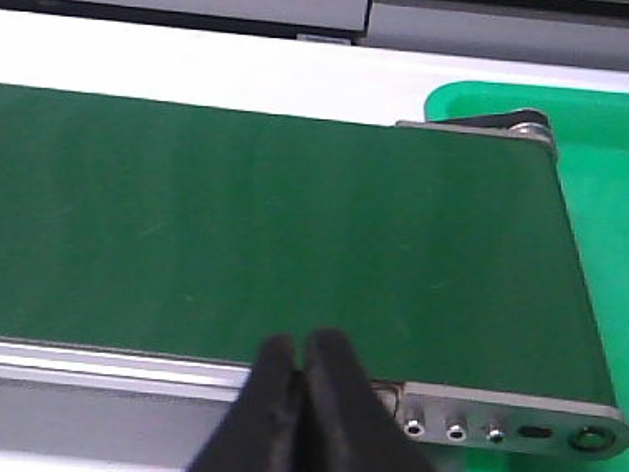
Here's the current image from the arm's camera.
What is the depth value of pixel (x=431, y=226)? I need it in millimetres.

It's 347 millimetres away.

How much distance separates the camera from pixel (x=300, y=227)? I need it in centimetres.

About 33.9 centimetres.

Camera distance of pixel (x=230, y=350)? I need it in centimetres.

Pixel (x=230, y=350) sits about 29.3 centimetres away.

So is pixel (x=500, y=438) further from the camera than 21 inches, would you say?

no

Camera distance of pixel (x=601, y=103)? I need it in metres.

The depth is 0.494 metres.

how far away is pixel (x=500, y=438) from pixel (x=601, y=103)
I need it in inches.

Somewhere around 10.8 inches.

